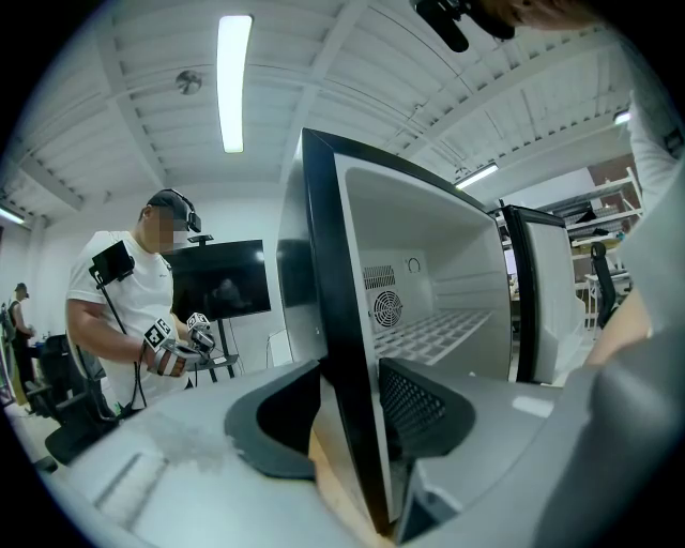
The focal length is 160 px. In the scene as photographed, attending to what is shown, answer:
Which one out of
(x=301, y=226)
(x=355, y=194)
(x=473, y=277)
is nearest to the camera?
(x=301, y=226)

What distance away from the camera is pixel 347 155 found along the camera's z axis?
10.2 centimetres

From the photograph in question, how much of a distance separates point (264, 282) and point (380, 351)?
60.32 inches

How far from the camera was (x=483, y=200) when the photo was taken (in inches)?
112.07

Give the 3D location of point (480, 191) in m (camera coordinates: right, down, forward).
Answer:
(2.790, -1.842, 2.599)

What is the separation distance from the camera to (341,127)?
148.2cm

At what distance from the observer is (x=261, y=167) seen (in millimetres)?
1817

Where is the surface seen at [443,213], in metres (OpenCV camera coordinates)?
(0.139, -0.094, 0.206)

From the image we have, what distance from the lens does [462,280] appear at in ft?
1.149

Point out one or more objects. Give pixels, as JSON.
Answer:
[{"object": "door", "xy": [536, 299]}]

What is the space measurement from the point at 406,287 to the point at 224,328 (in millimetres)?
2069

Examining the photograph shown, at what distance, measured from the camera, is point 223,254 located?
1.354m

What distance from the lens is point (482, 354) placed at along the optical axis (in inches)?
12.11

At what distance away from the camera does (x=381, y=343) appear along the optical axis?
272 millimetres

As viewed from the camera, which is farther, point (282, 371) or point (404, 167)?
point (404, 167)

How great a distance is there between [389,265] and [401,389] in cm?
33.2

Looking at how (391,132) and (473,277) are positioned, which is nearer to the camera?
(473,277)

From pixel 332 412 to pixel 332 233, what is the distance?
122 millimetres
